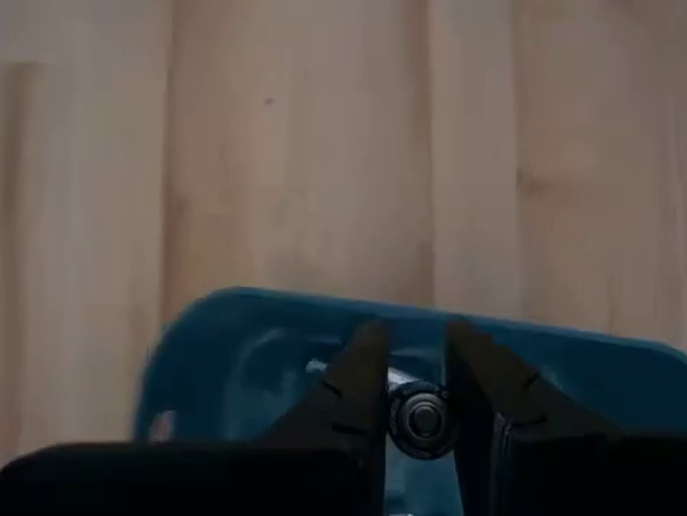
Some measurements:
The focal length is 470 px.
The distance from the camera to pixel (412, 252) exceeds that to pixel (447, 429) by sixteen centimetres.
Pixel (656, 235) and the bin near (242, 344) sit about twenty-three centimetres from each other.
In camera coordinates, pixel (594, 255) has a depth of twenty-four centimetres.
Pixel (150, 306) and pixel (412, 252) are thirteen centimetres apart.
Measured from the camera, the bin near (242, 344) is twenty-two centimetres away.
